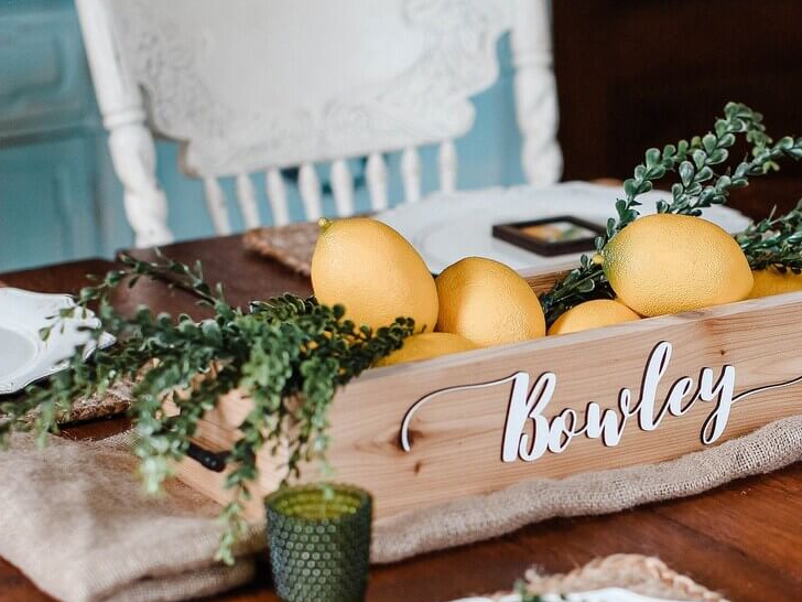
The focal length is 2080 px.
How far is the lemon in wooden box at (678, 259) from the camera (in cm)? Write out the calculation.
Opposite edges: (602, 265), (750, 266)
Real size ≈ 9.0 cm
Apparent size = sqrt((750 - 602)^2 + (266 - 265)^2) = 148 px
Distance from the camera = focal length * real size / apparent size = 2080 * 9.0 / 148 = 126.5 cm
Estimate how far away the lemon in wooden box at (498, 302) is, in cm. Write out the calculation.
Opposite edges: (438, 311), (544, 312)
Real size ≈ 6.3 cm
Apparent size = sqrt((544 - 438)^2 + (312 - 311)^2) = 106 px
Distance from the camera = focal length * real size / apparent size = 2080 * 6.3 / 106 = 123.6 cm
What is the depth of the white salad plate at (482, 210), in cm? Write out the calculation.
Opposite edges: (404, 236), (746, 217)
Real size ≈ 29.0 cm
Apparent size = sqrt((746 - 404)^2 + (236 - 217)^2) = 343 px
Distance from the camera = focal length * real size / apparent size = 2080 * 29.0 / 343 = 175.9 cm
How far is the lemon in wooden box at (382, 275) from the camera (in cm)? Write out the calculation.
Opposite edges: (310, 279), (434, 280)
Real size ≈ 7.3 cm
Apparent size = sqrt((434 - 310)^2 + (280 - 279)^2) = 124 px
Distance from the camera = focal length * real size / apparent size = 2080 * 7.3 / 124 = 122.5 cm
